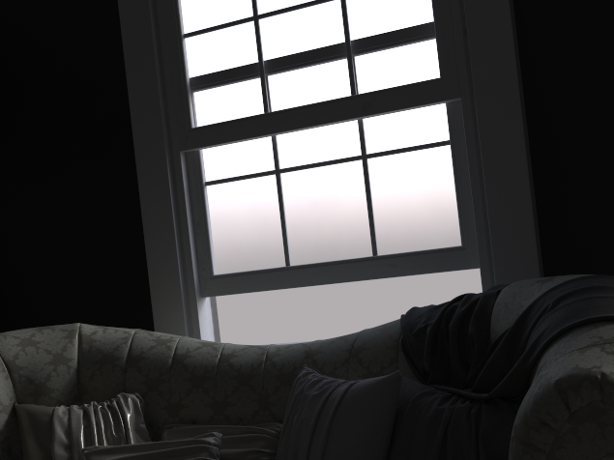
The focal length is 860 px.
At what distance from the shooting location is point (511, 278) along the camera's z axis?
11.7ft

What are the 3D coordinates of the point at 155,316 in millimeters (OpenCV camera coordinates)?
(-749, 426, 4178)

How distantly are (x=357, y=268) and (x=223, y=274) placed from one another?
68cm

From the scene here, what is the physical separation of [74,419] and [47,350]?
1.30 ft

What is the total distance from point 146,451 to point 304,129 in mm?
1642

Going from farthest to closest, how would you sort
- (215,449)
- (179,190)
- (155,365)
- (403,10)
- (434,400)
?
(179,190), (403,10), (155,365), (215,449), (434,400)

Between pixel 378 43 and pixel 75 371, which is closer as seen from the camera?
pixel 75 371

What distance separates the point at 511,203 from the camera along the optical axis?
3.56 meters

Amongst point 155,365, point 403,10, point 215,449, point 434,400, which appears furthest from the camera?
point 403,10

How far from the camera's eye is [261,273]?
160 inches

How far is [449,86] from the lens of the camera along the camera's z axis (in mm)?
3693

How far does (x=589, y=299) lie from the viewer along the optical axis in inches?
96.2

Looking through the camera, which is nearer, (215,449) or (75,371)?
(215,449)

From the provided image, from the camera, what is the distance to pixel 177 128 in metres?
4.17

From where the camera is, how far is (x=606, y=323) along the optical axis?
2.29 meters

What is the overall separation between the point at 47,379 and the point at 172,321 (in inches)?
31.4

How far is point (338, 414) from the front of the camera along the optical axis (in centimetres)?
286

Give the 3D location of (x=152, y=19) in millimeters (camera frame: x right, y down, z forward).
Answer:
(-755, -1023, 4207)

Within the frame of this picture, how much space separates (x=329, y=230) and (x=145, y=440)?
1.27 meters

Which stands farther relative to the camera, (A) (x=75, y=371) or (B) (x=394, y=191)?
(B) (x=394, y=191)

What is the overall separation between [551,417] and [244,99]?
2.48 meters

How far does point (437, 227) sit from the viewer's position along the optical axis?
378 centimetres

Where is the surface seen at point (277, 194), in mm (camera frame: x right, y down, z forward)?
(-143, -166, 4064)
